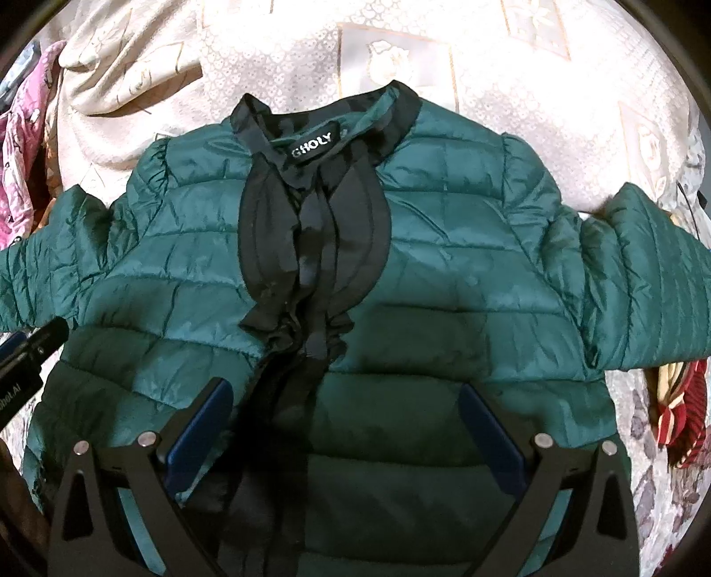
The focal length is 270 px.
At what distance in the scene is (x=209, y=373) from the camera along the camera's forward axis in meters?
0.141

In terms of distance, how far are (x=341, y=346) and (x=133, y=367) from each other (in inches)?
5.48

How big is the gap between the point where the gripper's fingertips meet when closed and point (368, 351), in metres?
0.024

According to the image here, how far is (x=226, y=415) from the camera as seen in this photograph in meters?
0.098

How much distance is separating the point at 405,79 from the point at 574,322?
25.5cm

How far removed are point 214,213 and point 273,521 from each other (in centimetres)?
22.4

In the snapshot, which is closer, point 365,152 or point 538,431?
point 538,431

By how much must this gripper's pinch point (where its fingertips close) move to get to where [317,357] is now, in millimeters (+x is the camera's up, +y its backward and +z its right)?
(7, -15, -15)

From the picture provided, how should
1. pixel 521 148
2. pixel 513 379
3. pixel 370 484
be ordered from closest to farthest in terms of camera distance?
pixel 370 484 < pixel 513 379 < pixel 521 148

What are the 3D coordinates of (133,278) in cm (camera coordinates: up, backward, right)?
(2.2, -18.6, -18.5)

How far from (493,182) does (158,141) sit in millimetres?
333

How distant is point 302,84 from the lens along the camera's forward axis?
0.188m

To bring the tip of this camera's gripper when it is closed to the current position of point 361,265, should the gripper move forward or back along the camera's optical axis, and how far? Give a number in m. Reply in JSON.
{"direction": "forward", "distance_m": 0.053}

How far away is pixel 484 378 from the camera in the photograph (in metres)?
0.133

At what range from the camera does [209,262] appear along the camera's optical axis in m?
0.194

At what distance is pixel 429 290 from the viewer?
0.564ft

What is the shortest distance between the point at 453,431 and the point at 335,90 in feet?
0.917

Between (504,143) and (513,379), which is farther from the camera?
(504,143)

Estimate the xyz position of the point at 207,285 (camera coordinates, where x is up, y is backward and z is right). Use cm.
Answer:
(1.3, -18.4, -10.1)

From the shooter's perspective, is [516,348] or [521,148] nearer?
[516,348]

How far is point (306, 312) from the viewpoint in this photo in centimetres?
16.4

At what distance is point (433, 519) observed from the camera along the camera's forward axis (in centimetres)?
8.2

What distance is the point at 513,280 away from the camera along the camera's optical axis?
0.164 meters

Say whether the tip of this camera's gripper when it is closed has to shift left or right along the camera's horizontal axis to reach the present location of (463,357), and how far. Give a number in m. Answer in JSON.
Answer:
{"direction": "right", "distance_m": 0.066}

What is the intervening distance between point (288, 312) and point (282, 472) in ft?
0.308

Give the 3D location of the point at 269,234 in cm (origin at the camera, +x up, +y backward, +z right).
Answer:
(5.2, -19.6, -5.6)

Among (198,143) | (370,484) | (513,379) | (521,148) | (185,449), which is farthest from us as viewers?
(198,143)
